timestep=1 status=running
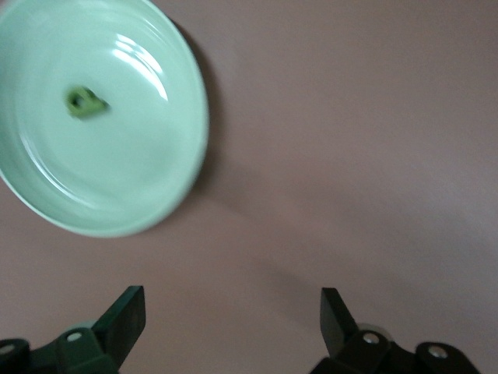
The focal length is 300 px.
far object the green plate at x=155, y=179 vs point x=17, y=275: point x=17, y=275
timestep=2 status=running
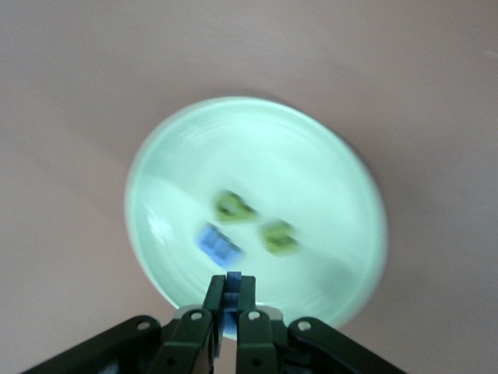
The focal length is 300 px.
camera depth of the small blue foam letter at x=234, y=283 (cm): 15
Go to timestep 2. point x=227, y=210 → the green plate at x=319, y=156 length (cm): 9
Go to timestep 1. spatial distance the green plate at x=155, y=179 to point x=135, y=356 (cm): 19
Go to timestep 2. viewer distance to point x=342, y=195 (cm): 22
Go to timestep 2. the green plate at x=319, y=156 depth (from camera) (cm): 22
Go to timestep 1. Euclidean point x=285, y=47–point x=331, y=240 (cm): 16
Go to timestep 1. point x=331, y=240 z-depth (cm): 25
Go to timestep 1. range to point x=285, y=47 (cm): 23
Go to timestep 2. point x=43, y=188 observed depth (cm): 30
